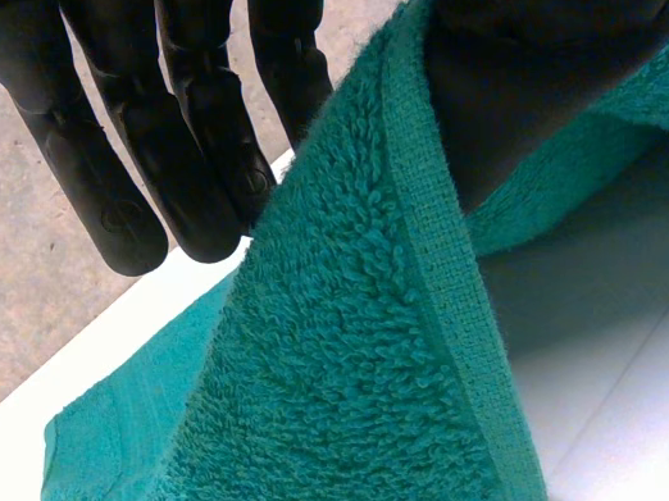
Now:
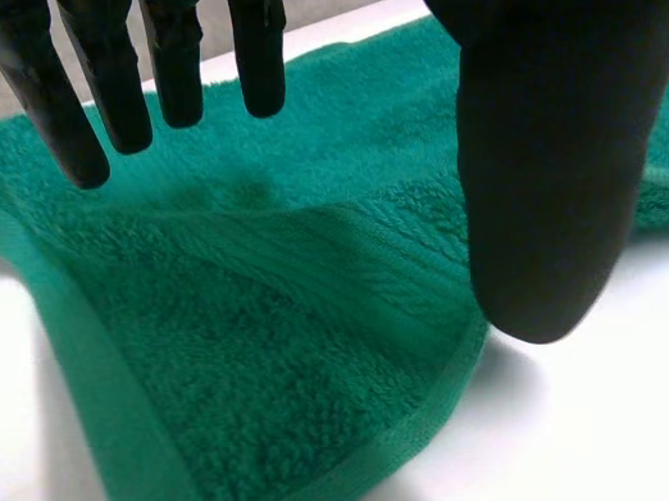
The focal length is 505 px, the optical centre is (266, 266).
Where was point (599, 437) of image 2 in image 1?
out of view
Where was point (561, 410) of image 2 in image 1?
out of view
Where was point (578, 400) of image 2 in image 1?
out of view
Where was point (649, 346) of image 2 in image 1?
out of view
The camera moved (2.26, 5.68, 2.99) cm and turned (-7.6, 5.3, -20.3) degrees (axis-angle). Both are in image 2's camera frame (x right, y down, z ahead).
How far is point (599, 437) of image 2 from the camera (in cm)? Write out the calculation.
Same point in image 1: out of view, so can't triangulate
Depth by eye ~ 22.3 cm
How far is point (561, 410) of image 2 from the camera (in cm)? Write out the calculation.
Same point in image 1: out of view, so can't triangulate
Depth by eye ~ 23.4 cm
